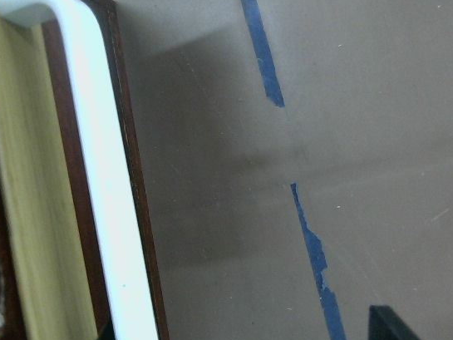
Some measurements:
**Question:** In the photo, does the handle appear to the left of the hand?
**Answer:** yes

